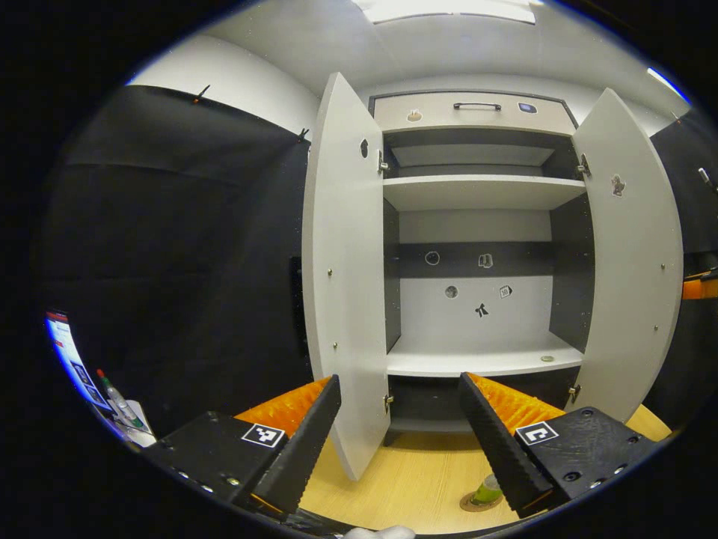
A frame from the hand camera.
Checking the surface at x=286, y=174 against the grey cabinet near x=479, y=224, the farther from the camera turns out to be the surface at x=286, y=174.
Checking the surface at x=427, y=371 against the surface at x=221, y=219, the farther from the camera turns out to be the surface at x=221, y=219.
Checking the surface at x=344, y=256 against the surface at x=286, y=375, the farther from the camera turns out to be the surface at x=286, y=375.
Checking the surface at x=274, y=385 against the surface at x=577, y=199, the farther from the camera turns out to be the surface at x=274, y=385.
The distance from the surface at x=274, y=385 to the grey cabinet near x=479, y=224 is 101.6 cm.
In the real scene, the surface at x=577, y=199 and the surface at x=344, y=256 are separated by 54.9 cm, point to point.
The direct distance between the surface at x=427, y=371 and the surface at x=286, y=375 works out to 70.5 cm.
